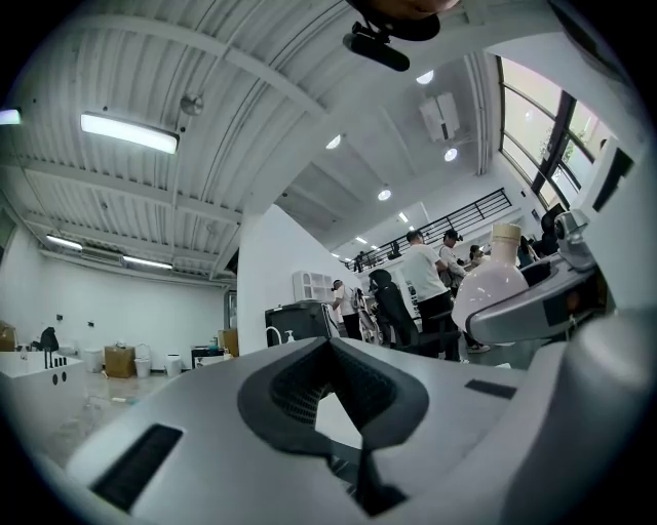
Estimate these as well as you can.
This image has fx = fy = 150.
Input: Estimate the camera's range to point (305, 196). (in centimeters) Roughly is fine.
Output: 632 centimeters
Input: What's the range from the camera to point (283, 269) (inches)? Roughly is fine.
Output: 122 inches
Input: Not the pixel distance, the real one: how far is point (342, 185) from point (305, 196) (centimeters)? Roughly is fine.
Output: 165 centimeters
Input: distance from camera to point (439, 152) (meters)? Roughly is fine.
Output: 4.75 meters
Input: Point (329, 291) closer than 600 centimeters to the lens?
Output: yes
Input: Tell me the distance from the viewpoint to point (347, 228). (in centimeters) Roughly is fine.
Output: 815 centimeters
